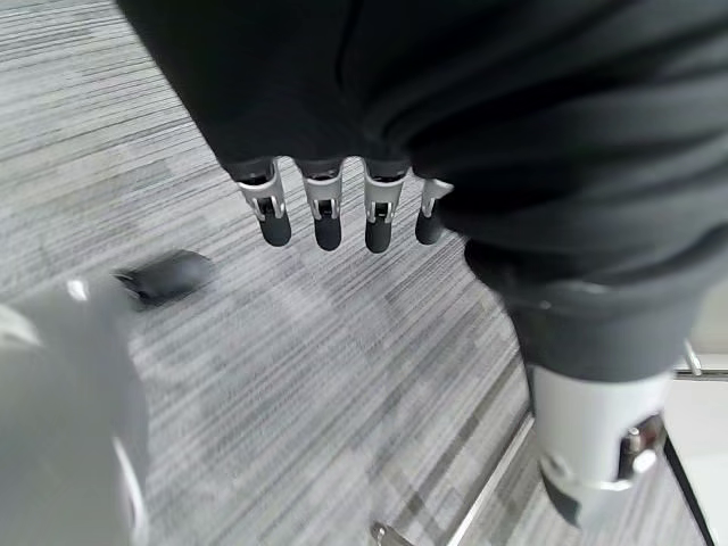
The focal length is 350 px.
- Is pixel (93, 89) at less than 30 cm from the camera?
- Nope.
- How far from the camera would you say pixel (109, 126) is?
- 58.0 cm.
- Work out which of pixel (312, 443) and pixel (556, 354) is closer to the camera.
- Pixel (556, 354).
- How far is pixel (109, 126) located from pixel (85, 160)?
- 7.2 cm.
